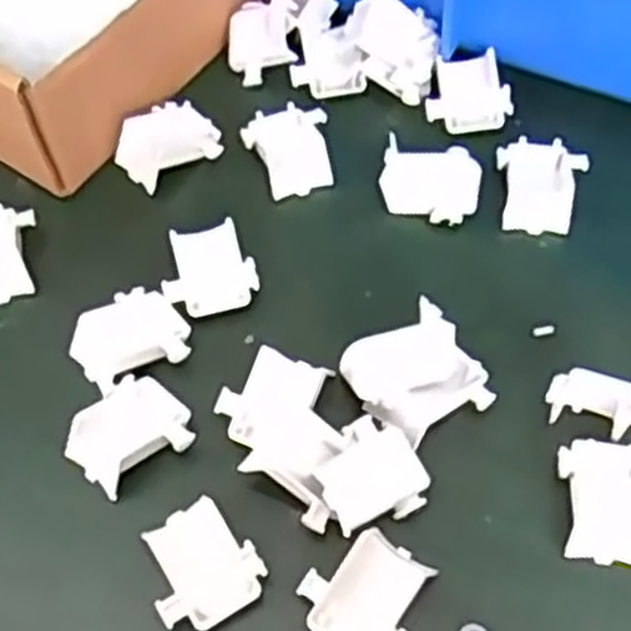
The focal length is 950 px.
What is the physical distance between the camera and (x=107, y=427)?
27.6 centimetres

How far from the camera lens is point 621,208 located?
32.0 centimetres

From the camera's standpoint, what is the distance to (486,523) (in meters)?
0.268

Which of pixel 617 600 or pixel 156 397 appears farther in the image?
pixel 156 397

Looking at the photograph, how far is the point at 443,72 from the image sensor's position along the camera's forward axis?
34.2 cm

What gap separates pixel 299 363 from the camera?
0.950 ft

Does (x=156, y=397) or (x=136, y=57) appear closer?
(x=156, y=397)

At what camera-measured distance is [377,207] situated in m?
0.326

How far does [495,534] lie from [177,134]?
0.171m

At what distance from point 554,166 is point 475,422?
0.320ft

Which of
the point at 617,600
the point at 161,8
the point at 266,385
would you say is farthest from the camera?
the point at 161,8

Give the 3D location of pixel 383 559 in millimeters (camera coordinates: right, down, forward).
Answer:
(18, 64, 250)

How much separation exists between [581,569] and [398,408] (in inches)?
2.63

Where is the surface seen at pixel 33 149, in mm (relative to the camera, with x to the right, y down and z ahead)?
(-91, -54, 307)

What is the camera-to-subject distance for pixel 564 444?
0.272m

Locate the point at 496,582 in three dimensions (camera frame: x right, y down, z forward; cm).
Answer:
(5.0, 7.3, 25.9)

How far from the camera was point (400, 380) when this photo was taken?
0.281m

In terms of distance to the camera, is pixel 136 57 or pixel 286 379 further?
pixel 136 57

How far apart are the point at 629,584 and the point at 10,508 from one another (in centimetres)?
17.3

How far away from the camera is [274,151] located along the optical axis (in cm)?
33.2

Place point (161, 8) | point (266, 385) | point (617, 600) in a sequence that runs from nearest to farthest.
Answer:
point (617, 600) < point (266, 385) < point (161, 8)

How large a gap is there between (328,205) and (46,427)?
0.391ft

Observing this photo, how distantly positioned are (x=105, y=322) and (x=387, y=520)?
0.105 metres
